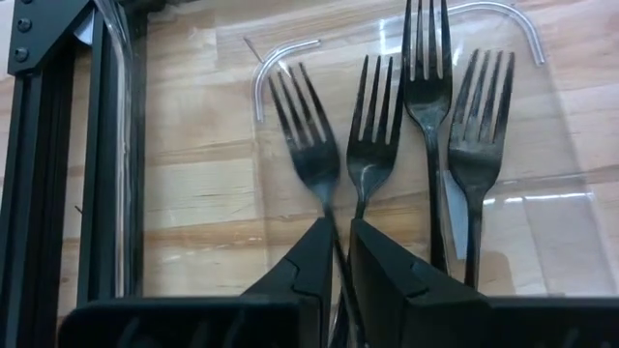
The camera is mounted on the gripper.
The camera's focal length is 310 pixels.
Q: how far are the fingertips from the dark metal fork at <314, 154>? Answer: 2.2 in.
